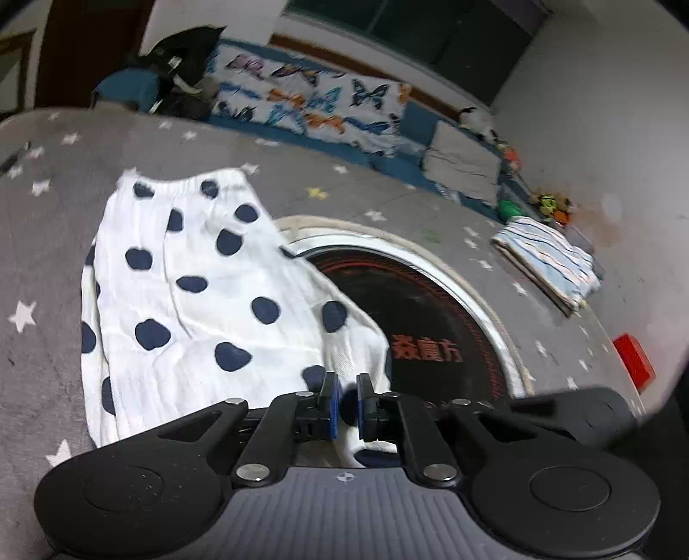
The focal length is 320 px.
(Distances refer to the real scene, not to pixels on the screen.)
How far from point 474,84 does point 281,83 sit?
1.942m

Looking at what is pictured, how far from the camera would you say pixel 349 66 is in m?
1.732

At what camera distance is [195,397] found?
13.5cm

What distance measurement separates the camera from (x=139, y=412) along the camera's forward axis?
12.1 centimetres

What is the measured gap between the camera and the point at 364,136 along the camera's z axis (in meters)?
1.587

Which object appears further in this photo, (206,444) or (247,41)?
(247,41)

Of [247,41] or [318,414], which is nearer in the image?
[318,414]

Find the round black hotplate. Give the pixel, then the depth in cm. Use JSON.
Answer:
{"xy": [435, 310], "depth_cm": 29.9}

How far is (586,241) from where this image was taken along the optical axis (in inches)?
55.99

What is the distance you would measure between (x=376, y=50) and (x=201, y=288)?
2.500 m

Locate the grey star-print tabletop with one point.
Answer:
(52, 241)

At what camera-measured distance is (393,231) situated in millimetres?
361

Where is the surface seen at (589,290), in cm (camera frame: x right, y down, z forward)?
(45.7, -2.2, 47.8)

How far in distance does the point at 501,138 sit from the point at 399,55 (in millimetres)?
1133

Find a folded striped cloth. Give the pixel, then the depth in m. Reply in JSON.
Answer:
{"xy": [547, 263], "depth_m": 0.475}

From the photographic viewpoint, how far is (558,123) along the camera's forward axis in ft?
5.769

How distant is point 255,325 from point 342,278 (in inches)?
4.26

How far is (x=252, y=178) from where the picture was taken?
1.046ft

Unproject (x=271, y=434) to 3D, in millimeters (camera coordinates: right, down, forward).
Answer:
(-19, 34, 76)

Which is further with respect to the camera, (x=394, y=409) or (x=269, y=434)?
(x=394, y=409)
